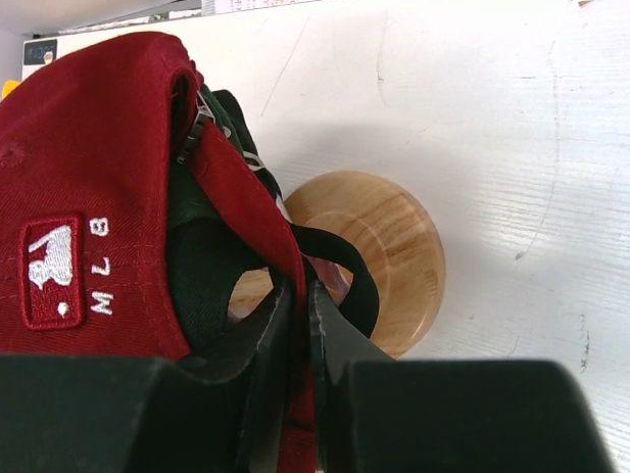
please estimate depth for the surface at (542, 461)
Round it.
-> 3 cm
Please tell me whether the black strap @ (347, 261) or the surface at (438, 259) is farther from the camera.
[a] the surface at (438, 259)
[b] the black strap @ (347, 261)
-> [a] the surface at (438, 259)
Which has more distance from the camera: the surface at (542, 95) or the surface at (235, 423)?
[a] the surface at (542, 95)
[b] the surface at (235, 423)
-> [a] the surface at (542, 95)
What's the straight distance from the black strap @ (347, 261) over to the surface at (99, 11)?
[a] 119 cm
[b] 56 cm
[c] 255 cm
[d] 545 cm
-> [b] 56 cm
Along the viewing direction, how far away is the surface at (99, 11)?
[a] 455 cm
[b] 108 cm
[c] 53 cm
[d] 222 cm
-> [c] 53 cm
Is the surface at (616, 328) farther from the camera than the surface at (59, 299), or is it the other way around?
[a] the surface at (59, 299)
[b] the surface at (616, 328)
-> [b] the surface at (616, 328)
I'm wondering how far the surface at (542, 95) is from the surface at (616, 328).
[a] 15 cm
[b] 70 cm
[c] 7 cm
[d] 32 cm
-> [a] 15 cm
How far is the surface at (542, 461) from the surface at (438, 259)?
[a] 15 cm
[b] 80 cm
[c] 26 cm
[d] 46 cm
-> [c] 26 cm
